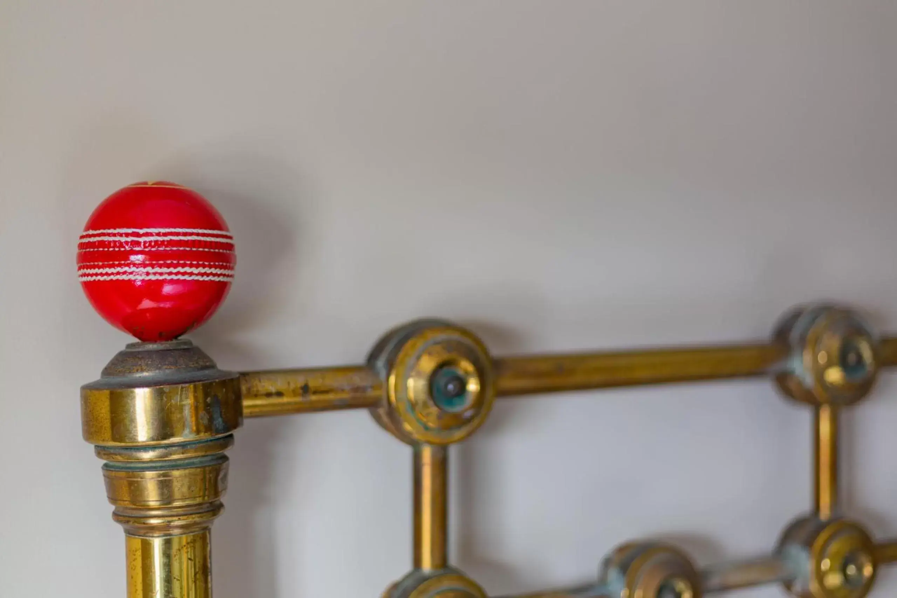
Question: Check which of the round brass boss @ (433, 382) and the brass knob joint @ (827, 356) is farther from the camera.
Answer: brass knob joint

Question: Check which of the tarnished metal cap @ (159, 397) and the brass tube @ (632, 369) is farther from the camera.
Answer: brass tube

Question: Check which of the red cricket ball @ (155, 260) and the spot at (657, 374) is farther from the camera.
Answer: spot at (657, 374)

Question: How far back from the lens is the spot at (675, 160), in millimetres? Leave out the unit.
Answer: 785

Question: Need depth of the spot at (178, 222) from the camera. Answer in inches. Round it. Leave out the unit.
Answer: 24

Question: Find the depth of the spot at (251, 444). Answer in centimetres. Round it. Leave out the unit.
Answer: 69

